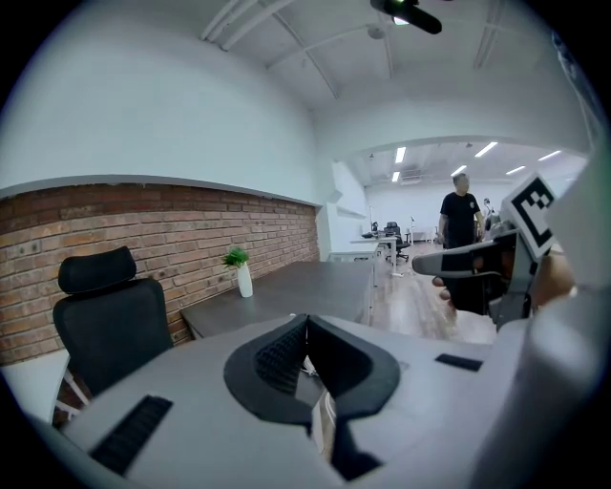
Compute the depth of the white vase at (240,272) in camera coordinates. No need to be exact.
0.8 m.

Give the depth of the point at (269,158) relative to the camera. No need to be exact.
1.1 m.

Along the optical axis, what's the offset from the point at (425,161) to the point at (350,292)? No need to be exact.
-3.3 m.

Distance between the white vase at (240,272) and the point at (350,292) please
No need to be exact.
0.6 m.

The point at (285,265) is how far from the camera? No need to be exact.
1.4 m.

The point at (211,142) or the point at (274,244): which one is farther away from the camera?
The point at (274,244).

